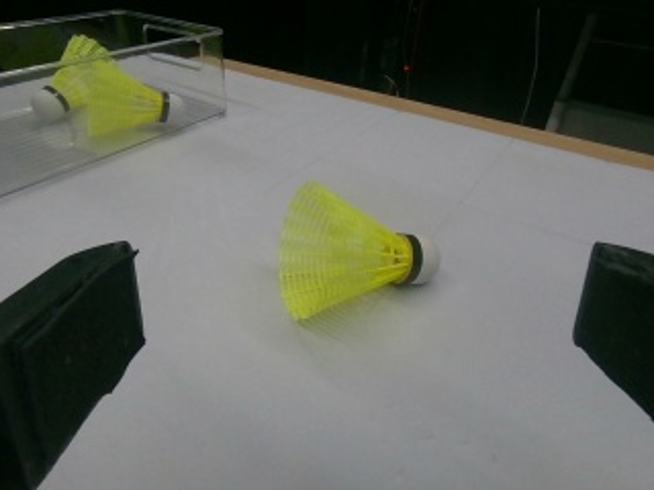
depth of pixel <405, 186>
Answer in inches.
12.9
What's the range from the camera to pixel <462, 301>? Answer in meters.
0.231
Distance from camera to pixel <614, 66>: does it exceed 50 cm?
yes
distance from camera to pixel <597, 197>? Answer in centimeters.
32.9
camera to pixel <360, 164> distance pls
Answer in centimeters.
35.5
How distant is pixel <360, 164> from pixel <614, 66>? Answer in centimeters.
116.8
